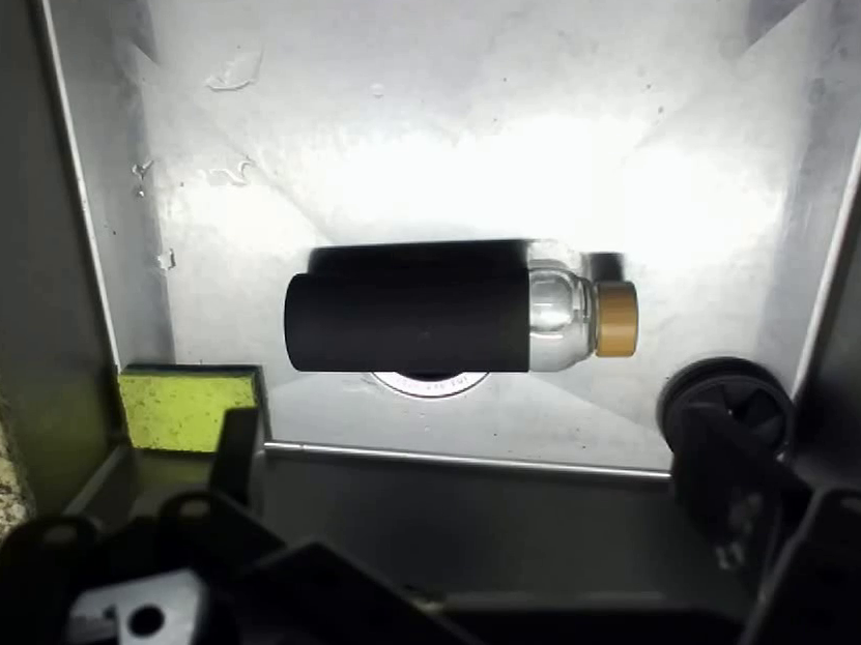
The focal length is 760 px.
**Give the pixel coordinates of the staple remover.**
I don't see the staple remover anywhere in the frame.

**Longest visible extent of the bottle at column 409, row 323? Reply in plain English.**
That's around 23.4 centimetres.

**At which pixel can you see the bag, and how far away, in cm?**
The camera can't see the bag from here.

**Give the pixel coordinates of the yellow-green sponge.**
column 187, row 410

